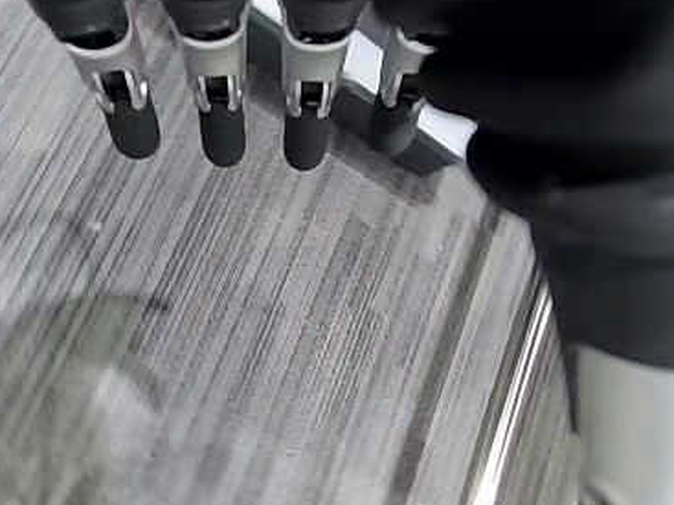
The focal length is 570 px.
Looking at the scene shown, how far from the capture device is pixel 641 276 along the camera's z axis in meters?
0.053

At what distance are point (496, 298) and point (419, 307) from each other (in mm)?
132

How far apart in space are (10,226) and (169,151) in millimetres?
176

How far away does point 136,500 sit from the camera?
551 mm

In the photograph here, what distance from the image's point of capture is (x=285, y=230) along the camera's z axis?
666mm

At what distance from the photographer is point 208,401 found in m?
0.598

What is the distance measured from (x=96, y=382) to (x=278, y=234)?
0.832ft

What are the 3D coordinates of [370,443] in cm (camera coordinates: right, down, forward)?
(4.0, 23.2, 68.4)

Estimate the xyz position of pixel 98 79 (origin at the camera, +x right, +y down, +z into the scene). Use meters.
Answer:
(-0.060, -0.043, 0.144)

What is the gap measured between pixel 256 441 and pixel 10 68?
0.452 m

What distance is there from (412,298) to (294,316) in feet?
0.552

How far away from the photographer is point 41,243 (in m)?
0.540

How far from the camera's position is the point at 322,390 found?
26.11 inches

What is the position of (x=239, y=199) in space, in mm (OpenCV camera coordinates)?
(-109, -59, 644)

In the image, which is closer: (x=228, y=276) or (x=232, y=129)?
(x=232, y=129)

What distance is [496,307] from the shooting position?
0.808 meters

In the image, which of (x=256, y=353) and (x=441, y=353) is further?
(x=441, y=353)

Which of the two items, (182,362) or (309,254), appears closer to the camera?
(182,362)

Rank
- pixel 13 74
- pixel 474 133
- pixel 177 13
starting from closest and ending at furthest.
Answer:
pixel 474 133, pixel 177 13, pixel 13 74

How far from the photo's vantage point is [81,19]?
115 mm

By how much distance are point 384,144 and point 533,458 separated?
72.5 centimetres

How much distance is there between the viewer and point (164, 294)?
59.0cm

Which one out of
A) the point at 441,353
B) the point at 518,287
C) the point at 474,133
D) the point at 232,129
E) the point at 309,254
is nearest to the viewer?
the point at 474,133
